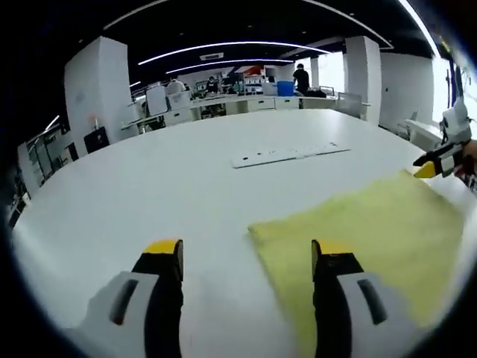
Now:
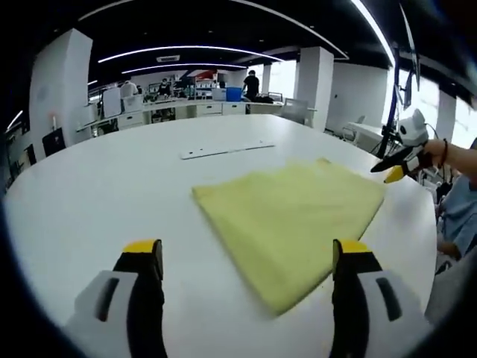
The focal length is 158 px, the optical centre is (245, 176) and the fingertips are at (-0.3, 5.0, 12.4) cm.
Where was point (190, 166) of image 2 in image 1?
[244, 177]
